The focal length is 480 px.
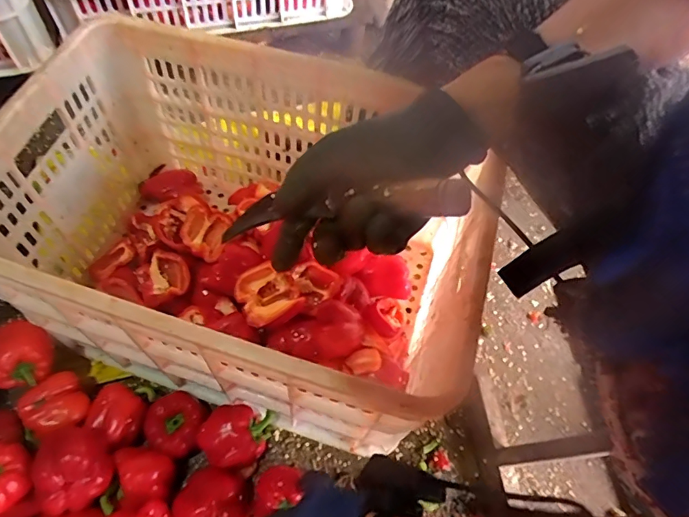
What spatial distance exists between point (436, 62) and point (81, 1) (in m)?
0.576

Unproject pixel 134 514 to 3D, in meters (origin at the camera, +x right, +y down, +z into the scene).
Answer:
(-0.228, 0.277, 0.500)

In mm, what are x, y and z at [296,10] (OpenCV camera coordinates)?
(-86, -432, 835)

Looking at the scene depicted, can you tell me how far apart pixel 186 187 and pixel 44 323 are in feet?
0.997

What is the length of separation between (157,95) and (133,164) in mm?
131

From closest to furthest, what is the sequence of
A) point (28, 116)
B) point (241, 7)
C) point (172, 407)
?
point (28, 116) → point (172, 407) → point (241, 7)

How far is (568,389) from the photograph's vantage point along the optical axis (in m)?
0.690

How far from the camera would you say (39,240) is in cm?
56.7

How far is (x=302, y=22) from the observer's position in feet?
2.835

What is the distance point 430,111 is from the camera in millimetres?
340

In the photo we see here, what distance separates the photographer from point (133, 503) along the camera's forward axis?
1.670ft

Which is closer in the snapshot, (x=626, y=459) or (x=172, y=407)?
(x=626, y=459)

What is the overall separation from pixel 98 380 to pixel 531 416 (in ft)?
1.942

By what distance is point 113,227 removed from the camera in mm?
723

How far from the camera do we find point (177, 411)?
22.91 inches

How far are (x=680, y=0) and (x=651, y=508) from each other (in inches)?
11.76

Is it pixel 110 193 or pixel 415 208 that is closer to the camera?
pixel 415 208

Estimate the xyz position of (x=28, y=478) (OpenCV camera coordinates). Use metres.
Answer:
(-0.338, 0.235, 0.484)

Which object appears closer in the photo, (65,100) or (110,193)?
(65,100)

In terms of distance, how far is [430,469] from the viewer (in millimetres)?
612

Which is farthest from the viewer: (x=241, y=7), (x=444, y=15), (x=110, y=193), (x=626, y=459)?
(x=241, y=7)

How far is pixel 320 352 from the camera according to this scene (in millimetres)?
584

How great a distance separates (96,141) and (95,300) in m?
0.355
